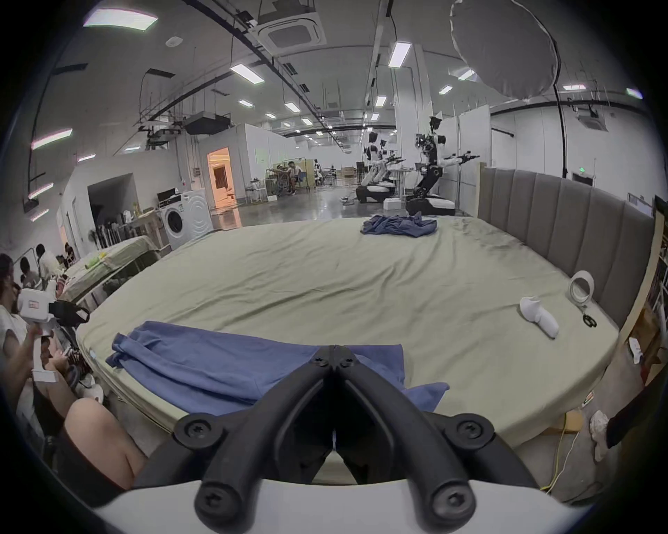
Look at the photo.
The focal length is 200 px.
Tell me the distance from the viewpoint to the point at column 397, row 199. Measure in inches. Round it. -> 137 in.
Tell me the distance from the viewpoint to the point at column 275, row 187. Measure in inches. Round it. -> 258 in.
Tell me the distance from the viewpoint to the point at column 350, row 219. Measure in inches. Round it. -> 45 in.
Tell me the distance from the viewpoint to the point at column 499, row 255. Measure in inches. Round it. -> 23 in.
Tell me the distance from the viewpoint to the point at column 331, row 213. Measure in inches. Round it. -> 142 in.
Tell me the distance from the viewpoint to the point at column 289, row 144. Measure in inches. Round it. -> 273 in.
